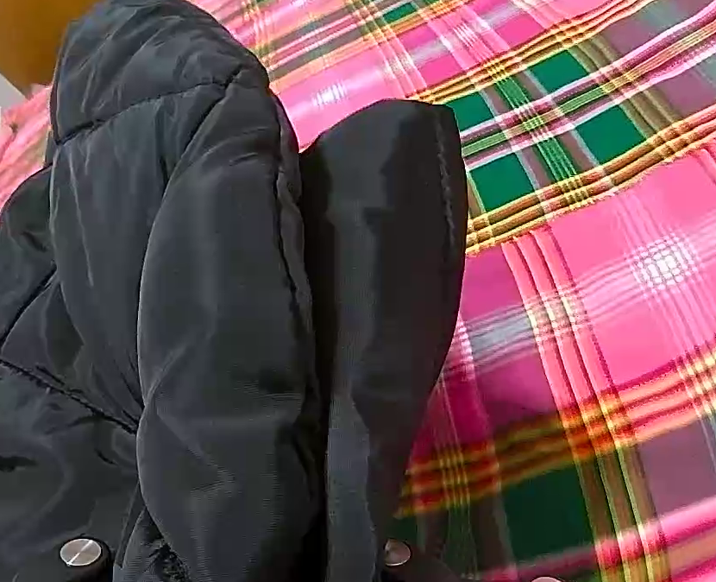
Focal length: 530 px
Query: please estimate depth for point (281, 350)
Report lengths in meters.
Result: Somewhere near 0.088 m.
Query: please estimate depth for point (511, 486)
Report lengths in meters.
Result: Somewhere near 0.218 m.
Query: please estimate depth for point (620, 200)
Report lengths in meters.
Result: Somewhere near 0.267 m.
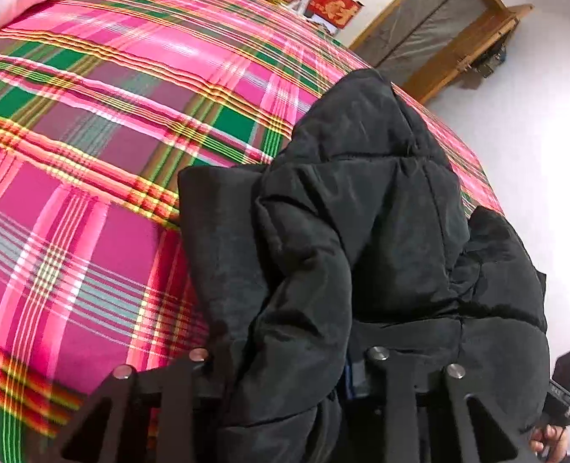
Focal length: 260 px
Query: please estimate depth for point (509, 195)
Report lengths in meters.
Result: Somewhere near 1.193 m.
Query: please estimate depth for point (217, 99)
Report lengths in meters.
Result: Somewhere near 0.217 m.
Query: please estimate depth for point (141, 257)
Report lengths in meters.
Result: Somewhere near 0.122 m.
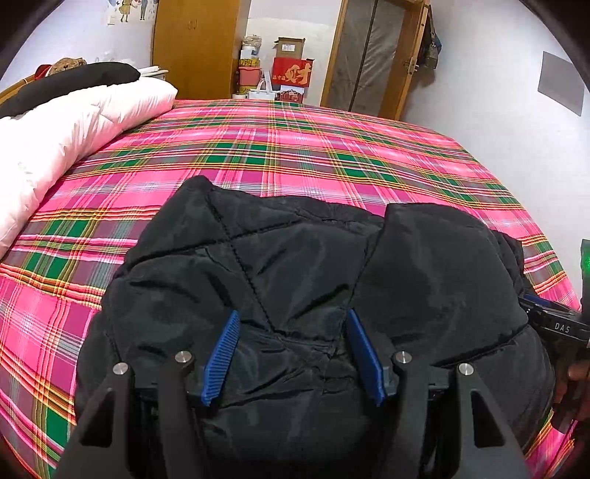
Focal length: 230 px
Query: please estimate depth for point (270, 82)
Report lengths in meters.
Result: Somewhere near 1.805 m.
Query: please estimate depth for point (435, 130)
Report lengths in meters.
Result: Somewhere near 1.603 m.
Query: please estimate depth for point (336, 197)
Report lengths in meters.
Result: Somewhere near 0.341 m.
